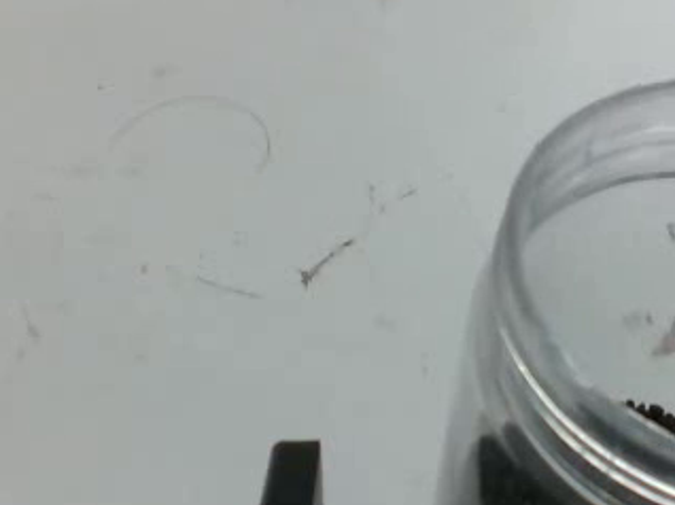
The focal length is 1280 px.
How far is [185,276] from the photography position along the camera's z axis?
366 millimetres

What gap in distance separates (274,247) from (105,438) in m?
0.08

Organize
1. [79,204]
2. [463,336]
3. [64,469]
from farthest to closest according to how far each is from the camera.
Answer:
[79,204] → [463,336] → [64,469]

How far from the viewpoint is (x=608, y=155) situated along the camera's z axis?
0.522 feet

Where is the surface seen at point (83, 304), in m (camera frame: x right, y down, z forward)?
(-0.070, 0.015, 0.359)

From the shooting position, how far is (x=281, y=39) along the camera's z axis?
0.43 metres

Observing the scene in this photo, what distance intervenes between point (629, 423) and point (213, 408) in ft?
0.71

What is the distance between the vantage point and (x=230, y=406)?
1.108 feet

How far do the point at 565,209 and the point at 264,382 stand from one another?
0.637 ft

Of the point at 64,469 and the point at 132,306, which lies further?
the point at 132,306

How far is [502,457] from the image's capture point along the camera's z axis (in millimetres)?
148

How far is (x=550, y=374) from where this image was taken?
0.448 ft

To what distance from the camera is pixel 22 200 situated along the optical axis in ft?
1.26

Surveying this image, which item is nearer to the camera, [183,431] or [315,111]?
[183,431]

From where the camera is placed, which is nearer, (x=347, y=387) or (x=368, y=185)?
(x=347, y=387)

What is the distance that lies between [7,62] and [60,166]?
51mm

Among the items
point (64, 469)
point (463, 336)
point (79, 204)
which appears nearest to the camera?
point (64, 469)

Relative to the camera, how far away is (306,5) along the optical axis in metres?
0.45

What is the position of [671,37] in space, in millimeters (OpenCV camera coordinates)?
(114, -74, 440)

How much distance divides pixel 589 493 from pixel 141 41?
12.69 inches

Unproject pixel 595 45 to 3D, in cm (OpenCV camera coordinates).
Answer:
(8.7, -7.0, 43.6)

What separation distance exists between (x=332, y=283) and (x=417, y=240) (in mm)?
30

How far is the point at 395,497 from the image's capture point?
1.051 ft
